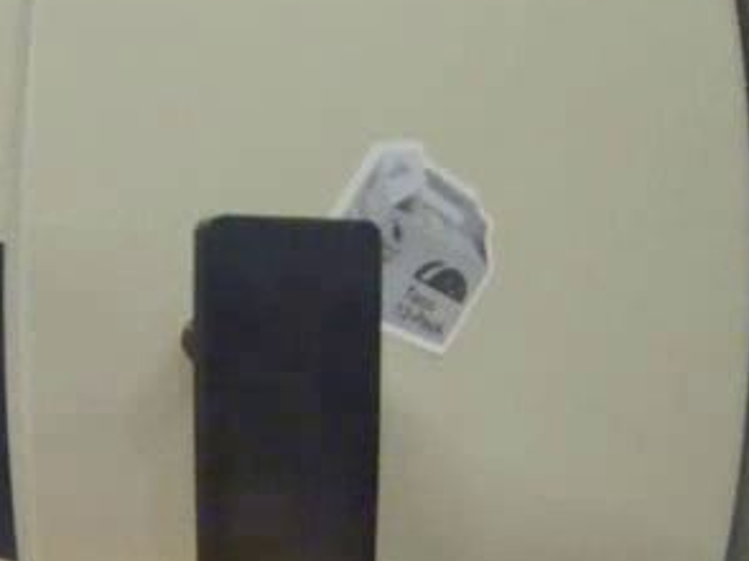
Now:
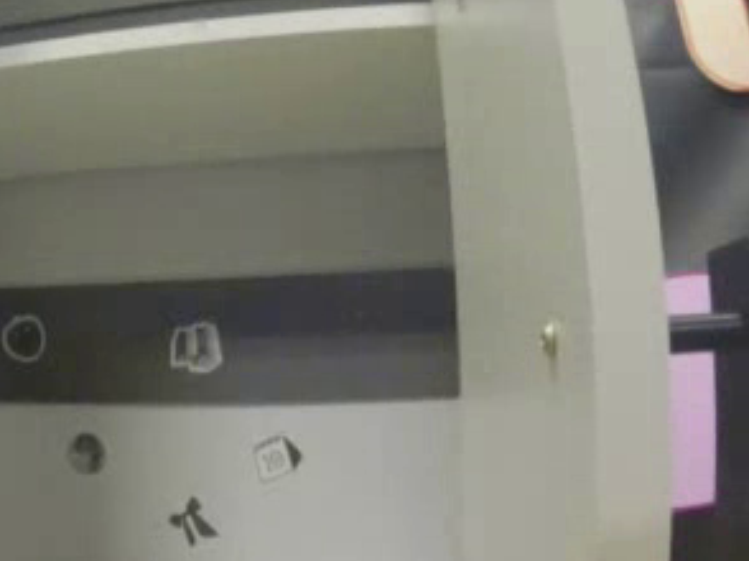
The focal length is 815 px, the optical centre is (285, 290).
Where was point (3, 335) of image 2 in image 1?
hidden
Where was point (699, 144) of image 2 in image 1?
out of view
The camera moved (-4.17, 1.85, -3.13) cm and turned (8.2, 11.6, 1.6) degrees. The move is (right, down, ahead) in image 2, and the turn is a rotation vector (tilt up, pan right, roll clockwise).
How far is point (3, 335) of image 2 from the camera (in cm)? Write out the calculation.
Match in image 1: hidden, so can't triangulate
Estimated depth: about 72.4 cm
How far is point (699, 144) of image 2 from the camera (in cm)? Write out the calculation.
Match in image 1: out of view, so can't triangulate
Estimated depth: about 83.1 cm
